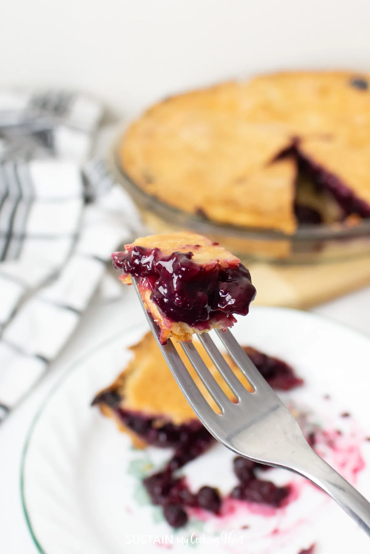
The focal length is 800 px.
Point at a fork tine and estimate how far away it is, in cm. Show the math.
Position in the image: (180, 372)
Edges: (131, 277), (208, 426)
Span in pixels = √((208 − 131)² + (426 − 277)²) = 168 px
Physical span ≈ 4.5 cm
Depth = focal length × physical span ÷ span in pixels = 800 × 4.5 ÷ 168 = 21.4 cm
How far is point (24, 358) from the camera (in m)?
0.29
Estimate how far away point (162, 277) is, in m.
0.21
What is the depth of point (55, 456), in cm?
25.1
